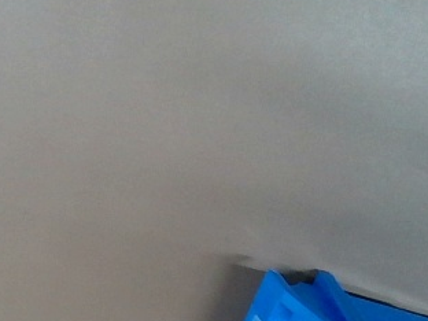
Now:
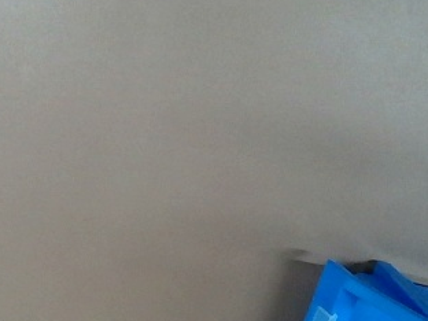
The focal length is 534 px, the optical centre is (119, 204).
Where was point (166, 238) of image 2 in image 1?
[107, 235]
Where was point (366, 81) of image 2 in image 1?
[322, 89]
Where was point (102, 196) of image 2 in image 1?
[41, 190]
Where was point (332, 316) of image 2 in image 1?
out of view
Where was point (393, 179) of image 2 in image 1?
[341, 190]
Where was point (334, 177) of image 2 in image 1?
[281, 185]
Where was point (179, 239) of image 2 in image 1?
[120, 237]
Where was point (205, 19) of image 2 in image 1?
[157, 11]
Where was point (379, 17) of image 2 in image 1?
[340, 22]
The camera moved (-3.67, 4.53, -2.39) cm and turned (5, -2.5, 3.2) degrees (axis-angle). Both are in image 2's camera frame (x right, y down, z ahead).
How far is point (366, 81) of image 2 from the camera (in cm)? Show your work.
Match in image 1: (322, 89)
Lens distortion: small
Without the rotation = (322, 89) rotated by (-5, 2.5, -3.2) degrees = (340, 124)
Disparity in y = 124 − 81 = 43 px
Pixels from centre = 124 − 204 = -80 px
Depth = (focal length × move down − pixels from centre × move ahead) / disparity = (534 × 4.53 − (-80) × (-2.39)) / 43 = (2419.02 − 191.2) / 43 = 2227.82 / 43 = 51.8 cm
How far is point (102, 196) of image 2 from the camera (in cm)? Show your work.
Match in image 1: (41, 190)
Lens distortion: small
Without the rotation = (41, 190) rotated by (-5, 2.5, -3.2) degrees = (65, 240)
Disparity in y = 240 − 196 = 44 px
Pixels from centre = 240 − 204 = 36 px
Depth = (focal length × move down − pixels from centre × move ahead) / disparity = (534 × 4.53 − 36 × (-2.39)) / 44 = (2419.02 − (-86.04)) / 44 = 2505.06 / 44 = 56.9 cm
